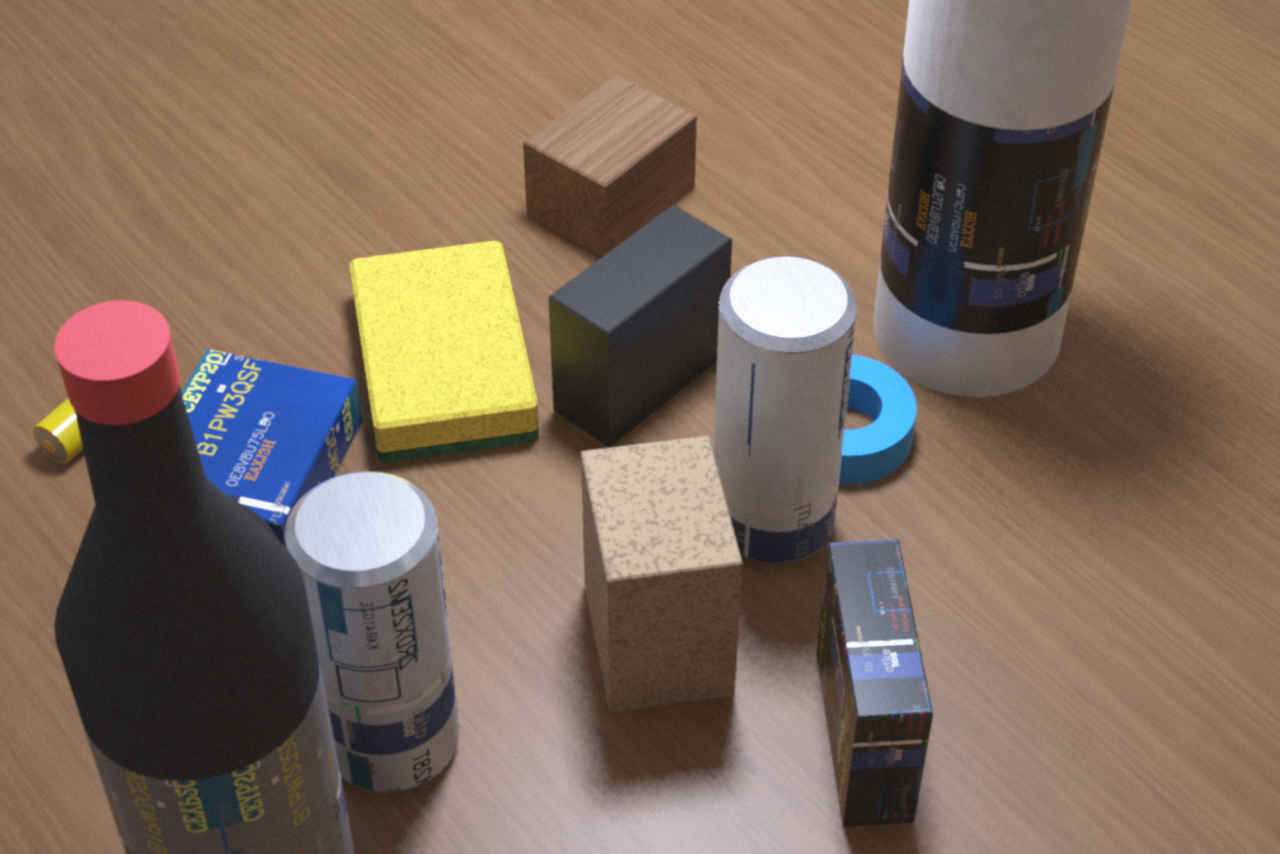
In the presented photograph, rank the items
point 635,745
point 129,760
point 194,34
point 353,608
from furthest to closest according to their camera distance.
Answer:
point 194,34, point 635,745, point 353,608, point 129,760

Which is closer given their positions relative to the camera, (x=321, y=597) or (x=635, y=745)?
(x=321, y=597)

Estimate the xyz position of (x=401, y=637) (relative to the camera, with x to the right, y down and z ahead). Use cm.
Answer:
(-8.4, 7.4, 74.3)

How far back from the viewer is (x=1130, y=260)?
1.023m

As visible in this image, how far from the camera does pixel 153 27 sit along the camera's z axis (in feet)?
3.777

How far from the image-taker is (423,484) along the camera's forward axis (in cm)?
92.3

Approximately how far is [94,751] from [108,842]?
0.158 metres

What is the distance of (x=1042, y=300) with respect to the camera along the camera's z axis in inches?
36.39

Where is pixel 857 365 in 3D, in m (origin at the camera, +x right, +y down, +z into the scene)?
(0.098, -0.028, 0.947)

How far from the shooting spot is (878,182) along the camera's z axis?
3.486 feet

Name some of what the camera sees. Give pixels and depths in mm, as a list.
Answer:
- sponge [443,352]: 943 mm
- box [638,324]: 901 mm

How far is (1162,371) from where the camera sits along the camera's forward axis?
0.971m

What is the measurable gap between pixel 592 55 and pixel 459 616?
15.18 inches

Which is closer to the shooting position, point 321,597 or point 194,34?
point 321,597

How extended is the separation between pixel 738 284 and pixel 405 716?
0.208 metres

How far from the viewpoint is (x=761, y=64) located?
112.9 centimetres

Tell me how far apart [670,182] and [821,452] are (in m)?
0.239

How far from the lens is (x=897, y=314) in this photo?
3.119 ft
